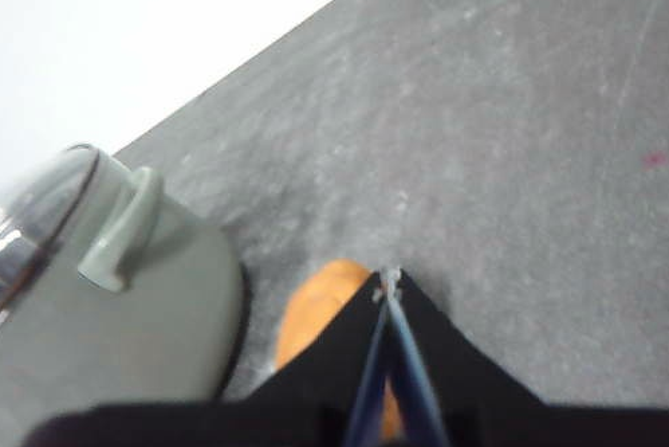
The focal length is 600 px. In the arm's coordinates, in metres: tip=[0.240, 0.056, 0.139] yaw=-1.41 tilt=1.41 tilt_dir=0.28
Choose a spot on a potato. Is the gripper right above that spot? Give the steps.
Potato: at (318, 313)
Spot straight below the gripper: below the picture
Offset right in the picture ≈ -0.075 m
Offset up in the picture ≈ 0.079 m
Picture right, in the arm's axes = (cos(yaw), sin(yaw)) = (cos(-1.41), sin(-1.41)) = (0.160, -0.987)
Picture up, in the arm's axes = (-sin(yaw), cos(yaw)) = (0.987, 0.160)
Move = offset right × picture right + offset up × picture up = -0.075 × (0.160, -0.987) + 0.079 × (0.987, 0.160) = (0.066, 0.087) m
Goal = tip + move = (0.240, 0.056) + (0.066, 0.087) = (0.306, 0.143) m
Distance to move = √(0.066² + 0.087²) = 0.109 m
Lined up (within 0.02 m)? 0.109 ≥ 0.02, so no
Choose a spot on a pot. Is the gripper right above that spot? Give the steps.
Pot: at (83, 306)
Spot straight below the gripper: below the picture
Offset right in the picture ≈ -0.199 m
Offset up in the picture ≈ 0.121 m
Picture right, in the arm's axes = (cos(yaw), sin(yaw)) = (cos(-1.41), sin(-1.41)) = (0.160, -0.987)
Picture up, in the arm's axes = (-sin(yaw), cos(yaw)) = (0.987, 0.160)
Move = offset right × picture right + offset up × picture up = -0.199 × (0.160, -0.987) + 0.121 × (0.987, 0.160) = (0.088, 0.216) m
Goal = tip + move = (0.240, 0.056) + (0.088, 0.216) = (0.328, 0.272) m
Distance to move = √(0.088² + 0.216²) = 0.233 m
Lined up (within 0.02 m)? 0.233 ≥ 0.02, so no
